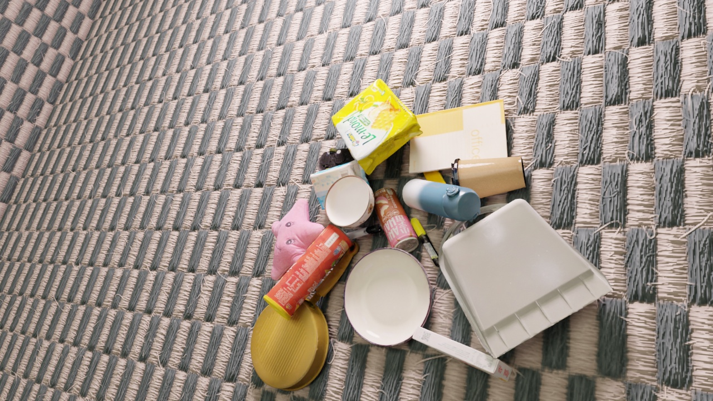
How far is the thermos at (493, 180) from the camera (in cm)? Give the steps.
Opposite edges: (452, 180), (524, 176)
Actual size across the line of sight ≈ 14.1 cm
Size in the image = sqrt((524 - 452)^2 + (180 - 176)^2) = 72 px
Focal length ≈ 510 px
Distance = focal length * actual size / size in the image = 510 * 14.1 / 72 = 99.9 cm
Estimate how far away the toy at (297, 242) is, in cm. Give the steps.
Opposite edges: (322, 225), (271, 278)
Actual size across the line of sight ≈ 17.3 cm
Size in the image = sqrt((322 - 271)^2 + (278 - 225)^2) = 74 px
Distance = focal length * actual size / size in the image = 510 * 17.3 / 74 = 119.2 cm
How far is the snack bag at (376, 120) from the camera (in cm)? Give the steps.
Opposite edges: (352, 157), (411, 111)
Actual size across the line of sight ≈ 16.9 cm
Size in the image = sqrt((411 - 352)^2 + (157 - 111)^2) = 75 px
Distance = focal length * actual size / size in the image = 510 * 16.9 / 75 = 114.9 cm
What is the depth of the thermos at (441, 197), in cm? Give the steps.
Opposite edges: (402, 190), (480, 207)
Actual size across the line of sight ≈ 15.4 cm
Size in the image = sqrt((480 - 402)^2 + (207 - 190)^2) = 80 px
Distance = focal length * actual size / size in the image = 510 * 15.4 / 80 = 98.2 cm
